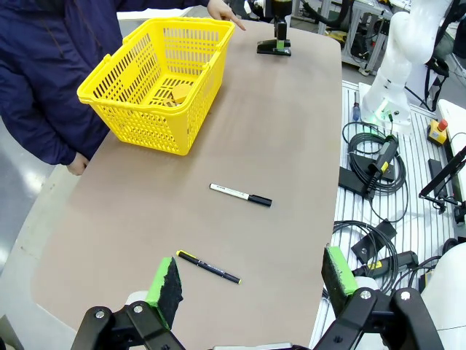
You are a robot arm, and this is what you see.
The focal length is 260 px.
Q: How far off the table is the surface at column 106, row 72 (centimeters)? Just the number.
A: 17.4
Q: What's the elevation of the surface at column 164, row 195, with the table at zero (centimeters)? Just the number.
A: 0.0
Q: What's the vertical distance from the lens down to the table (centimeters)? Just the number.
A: 50.1
